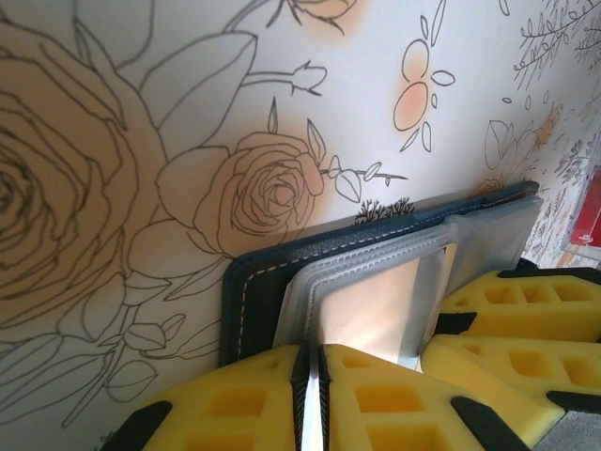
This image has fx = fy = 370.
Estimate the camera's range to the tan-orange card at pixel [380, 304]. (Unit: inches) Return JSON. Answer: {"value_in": 3.9}
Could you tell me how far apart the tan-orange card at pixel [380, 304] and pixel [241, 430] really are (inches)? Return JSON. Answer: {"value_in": 2.1}
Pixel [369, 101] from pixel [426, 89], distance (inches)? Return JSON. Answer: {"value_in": 0.8}
